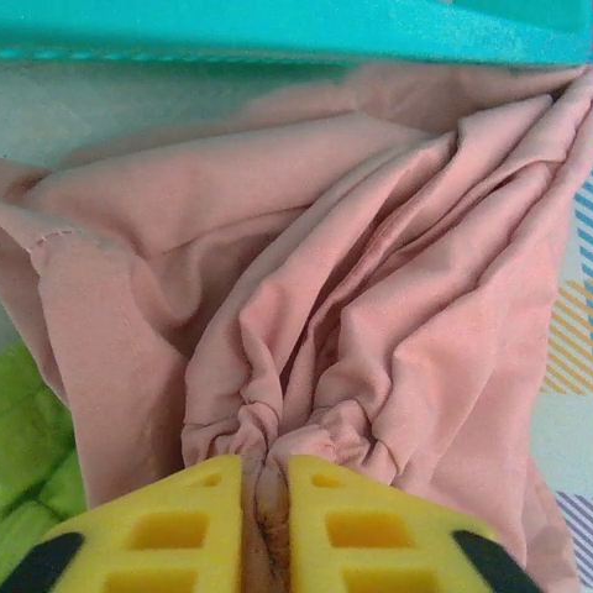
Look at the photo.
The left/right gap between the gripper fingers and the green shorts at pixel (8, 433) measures 62 mm left.
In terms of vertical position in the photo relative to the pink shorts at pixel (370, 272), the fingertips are further down.
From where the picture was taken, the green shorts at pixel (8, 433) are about 116 mm away.
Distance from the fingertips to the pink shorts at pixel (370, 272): 62 mm.
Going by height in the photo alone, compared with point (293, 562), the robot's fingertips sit higher.
